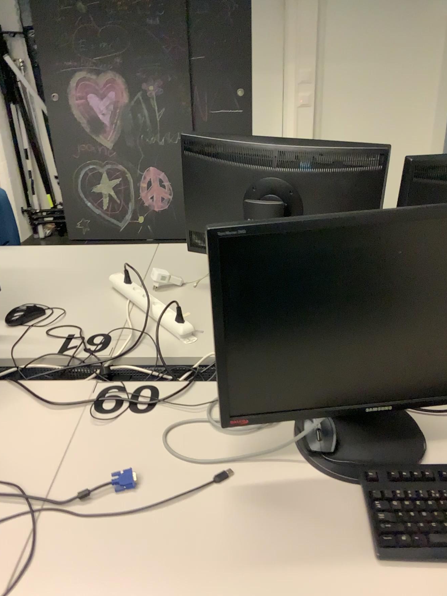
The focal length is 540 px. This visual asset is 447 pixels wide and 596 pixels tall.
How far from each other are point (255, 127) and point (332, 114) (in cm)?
53

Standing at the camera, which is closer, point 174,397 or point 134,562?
point 134,562

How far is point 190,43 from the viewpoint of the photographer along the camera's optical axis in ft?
11.7

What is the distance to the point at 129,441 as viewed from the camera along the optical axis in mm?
1077

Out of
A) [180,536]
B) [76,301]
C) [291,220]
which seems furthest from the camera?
[76,301]

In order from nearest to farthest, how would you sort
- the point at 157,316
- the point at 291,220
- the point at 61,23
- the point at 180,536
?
the point at 291,220, the point at 180,536, the point at 157,316, the point at 61,23

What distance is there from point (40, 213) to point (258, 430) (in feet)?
12.0

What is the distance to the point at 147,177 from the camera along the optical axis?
12.9 feet

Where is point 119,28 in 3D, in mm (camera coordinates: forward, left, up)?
(3526, 687, 1780)

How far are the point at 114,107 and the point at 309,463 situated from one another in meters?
3.33

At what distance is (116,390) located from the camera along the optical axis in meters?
1.23

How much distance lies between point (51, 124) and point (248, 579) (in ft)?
12.6

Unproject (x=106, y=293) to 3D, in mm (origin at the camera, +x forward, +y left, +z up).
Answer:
(1691, 367, 12)

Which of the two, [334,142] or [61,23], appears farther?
[61,23]

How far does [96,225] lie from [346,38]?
7.32ft

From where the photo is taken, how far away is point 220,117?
149 inches

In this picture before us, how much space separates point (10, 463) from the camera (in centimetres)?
103

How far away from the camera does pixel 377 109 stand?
3627mm

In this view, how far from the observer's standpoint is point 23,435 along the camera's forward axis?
1105mm

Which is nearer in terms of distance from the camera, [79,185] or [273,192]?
[273,192]

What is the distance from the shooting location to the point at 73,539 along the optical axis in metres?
0.87

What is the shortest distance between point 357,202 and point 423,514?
0.78 m

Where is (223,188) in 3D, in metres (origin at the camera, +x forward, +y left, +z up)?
(1.47, 0.00, 0.30)
